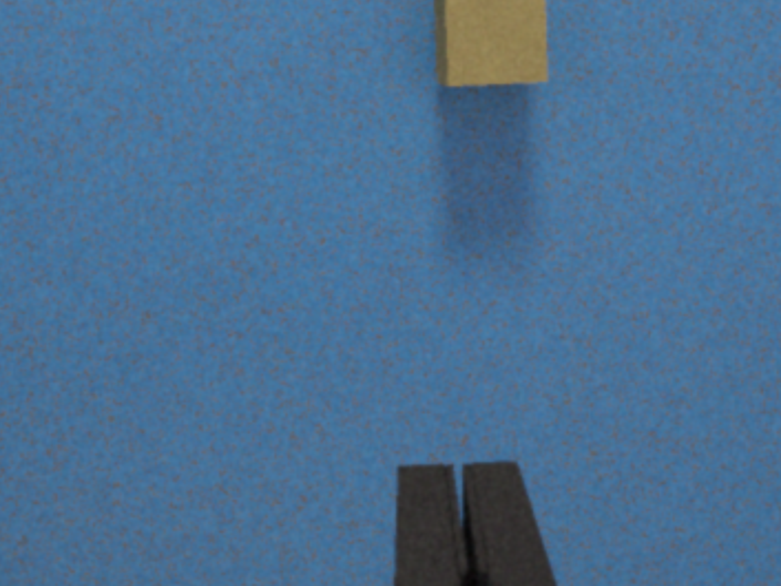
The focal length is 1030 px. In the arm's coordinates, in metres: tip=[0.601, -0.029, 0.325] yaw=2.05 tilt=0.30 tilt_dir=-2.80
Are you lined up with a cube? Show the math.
Cube: pixel (490, 34)
Where the gripper would land: (365, 218)
Error right in the image ~ 0.039 m
Error up in the image ~ 0.063 m
Image right, in the arm's axes = (cos(yaw), sin(yaw)) = (cos(2.05), sin(2.05)) = (-0.461, 0.887)
Image up, in the arm's axes = (-sin(yaw), cos(yaw)) = (-0.887, -0.461)
Move = error right * image right + error up * image up = 0.039 * (-0.461, 0.887) + 0.063 * (-0.887, -0.461) = (-0.074, 0.006) m
Target = tip + move = (0.601, -0.029) + (-0.074, 0.006) = (0.527, -0.023) m
Distance to move = sqrt((-0.074)**2 + 0.006**2) = 0.074 m
Lined up (within 0.02 m)? 0.074 >= 0.02, so no
